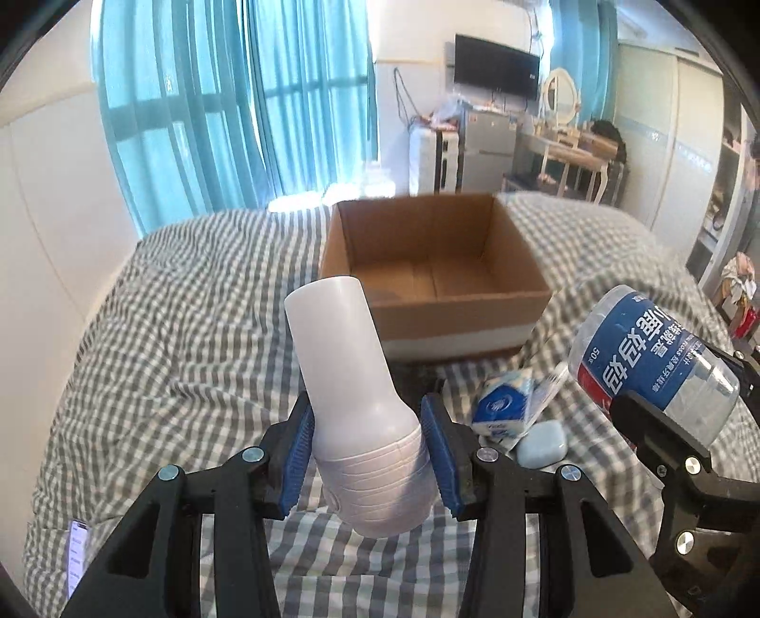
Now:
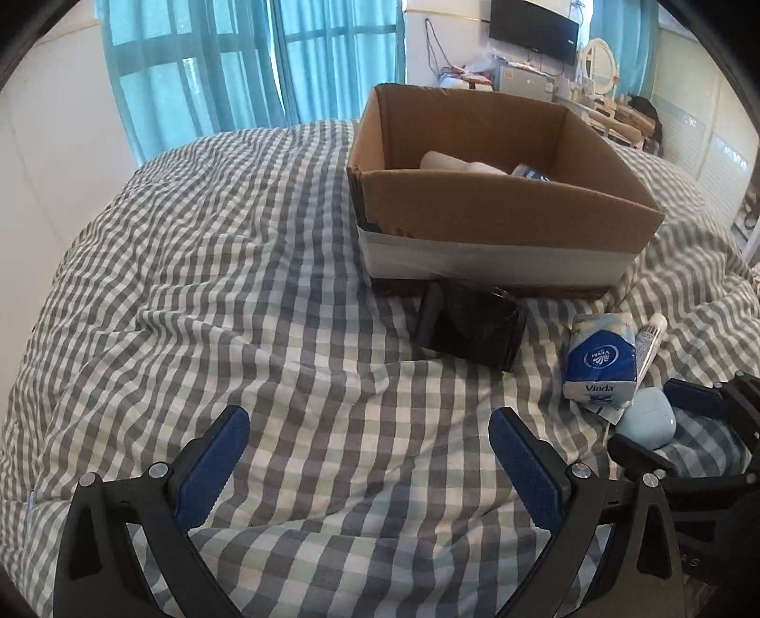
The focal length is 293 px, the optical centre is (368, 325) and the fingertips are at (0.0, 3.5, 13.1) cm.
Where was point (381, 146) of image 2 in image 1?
[345, 250]
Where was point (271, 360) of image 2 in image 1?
[279, 418]
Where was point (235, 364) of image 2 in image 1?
[257, 422]
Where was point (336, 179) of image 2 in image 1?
[312, 276]
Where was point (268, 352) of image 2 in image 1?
[276, 414]
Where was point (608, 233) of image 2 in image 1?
[507, 316]
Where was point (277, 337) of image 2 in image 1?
[281, 404]
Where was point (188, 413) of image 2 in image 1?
[226, 452]
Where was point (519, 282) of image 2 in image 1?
[446, 355]
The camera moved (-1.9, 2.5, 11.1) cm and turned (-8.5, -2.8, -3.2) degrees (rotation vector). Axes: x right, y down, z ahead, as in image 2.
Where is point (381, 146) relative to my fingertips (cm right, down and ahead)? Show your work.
Same point in image 1: (345, 250)
Lens distortion: too large to triangulate
Depth ~ 25.8 cm
Right of the camera ~ 1.4 cm
Down from the camera ~ -18.2 cm
From the fingertips = (right, down, depth) - fingertips = (1.4, -18.2, 25.8) - (0.0, 3.5, 13.1) = (1.4, -21.7, 12.7) cm
Between the fingers? no
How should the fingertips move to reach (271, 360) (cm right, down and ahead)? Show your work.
Same point in image 1: (279, 418)
Lens distortion: too large to triangulate
Depth ~ 16.4 cm
Right of the camera ~ -5.6 cm
Down from the camera ~ 2.0 cm
From the fingertips = (right, down, depth) - fingertips = (-5.6, 2.0, 16.4) - (0.0, 3.5, 13.1) = (-5.6, -1.5, 3.3) cm
Between the fingers? no
